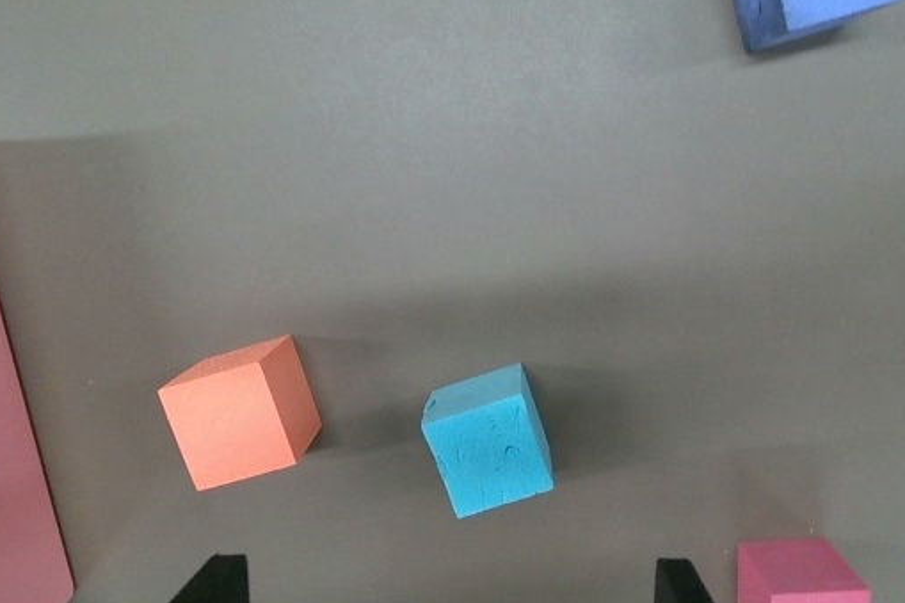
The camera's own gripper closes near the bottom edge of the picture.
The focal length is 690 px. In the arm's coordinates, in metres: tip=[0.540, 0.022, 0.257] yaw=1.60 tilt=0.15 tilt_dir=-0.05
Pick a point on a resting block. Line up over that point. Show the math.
Resting block: at (482, 429)
Spot straight below the gripper: (485, 316)
Offset right in the picture ≈ 0.000 m
Offset up in the picture ≈ -0.049 m
Picture right, in the arm's axes = (cos(yaw), sin(yaw)) = (cos(1.60), sin(1.60)) = (-0.029, 1.000)
Picture up, in the arm's axes = (-sin(yaw), cos(yaw)) = (-1.000, -0.029)
Move = offset right × picture right + offset up × picture up = 0.000 × (-0.029, 1.000) + (-0.049) × (-1.000, -0.029) = (0.049, 0.001) m
Goal = tip + move = (0.540, 0.022) + (0.049, 0.001) = (0.589, 0.023) m
Length of the move = √(0.049² + 0.001²) = 0.049 m
Already lined up (within 0.02 m)? 0.049 ≥ 0.02, so no
